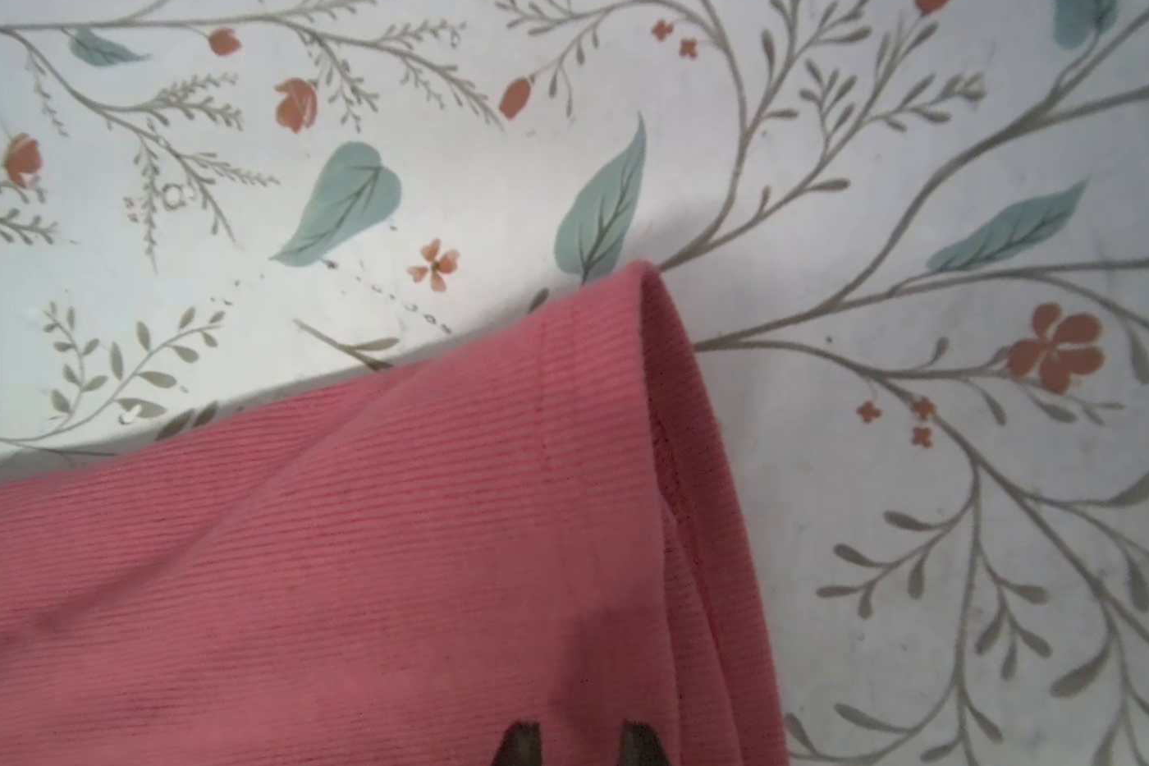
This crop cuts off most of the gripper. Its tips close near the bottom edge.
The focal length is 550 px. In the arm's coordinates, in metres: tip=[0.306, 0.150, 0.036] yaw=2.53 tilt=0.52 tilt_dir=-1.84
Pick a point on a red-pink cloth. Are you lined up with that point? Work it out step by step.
Red-pink cloth: pixel (168, 679)
Spot straight below the gripper: (586, 727)
Offset right in the picture ≈ -0.093 m
Offset up in the picture ≈ 0.003 m
Picture right, in the arm's axes = (cos(yaw), sin(yaw)) = (cos(2.53), sin(2.53)) = (-0.819, 0.574)
Picture up, in the arm's axes = (-sin(yaw), cos(yaw)) = (-0.574, -0.819)
Move = offset right * picture right + offset up * picture up = -0.093 * (-0.819, 0.574) + 0.003 * (-0.574, -0.819) = (0.074, -0.056) m
Target = tip + move = (0.306, 0.150) + (0.074, -0.056) = (0.380, 0.094) m
Length of the move = sqrt(0.074^2 + (-0.056)^2) = 0.093 m
Lined up (within 0.02 m)? 0.093 >= 0.02, so no
